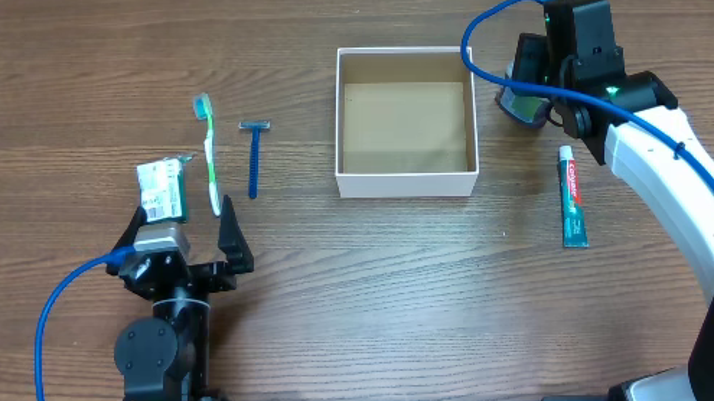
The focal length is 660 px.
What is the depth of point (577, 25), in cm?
60.9
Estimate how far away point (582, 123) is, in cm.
59.1
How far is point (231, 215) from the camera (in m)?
0.747
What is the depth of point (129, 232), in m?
0.720
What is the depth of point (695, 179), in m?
0.505
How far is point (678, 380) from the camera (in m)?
0.570
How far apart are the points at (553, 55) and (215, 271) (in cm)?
40.8
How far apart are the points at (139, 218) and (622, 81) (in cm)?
53.1
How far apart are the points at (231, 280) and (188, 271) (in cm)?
5.6
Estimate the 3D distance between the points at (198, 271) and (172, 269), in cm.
3.3
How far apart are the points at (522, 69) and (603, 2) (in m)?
0.158
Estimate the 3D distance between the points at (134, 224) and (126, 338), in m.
0.172
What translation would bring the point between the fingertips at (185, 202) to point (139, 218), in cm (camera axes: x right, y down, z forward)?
-4.7, 1.7, -1.5
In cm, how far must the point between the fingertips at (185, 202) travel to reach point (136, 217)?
5.4
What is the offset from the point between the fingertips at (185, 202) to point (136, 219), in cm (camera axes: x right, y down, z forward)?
-4.8, 1.8, -2.1
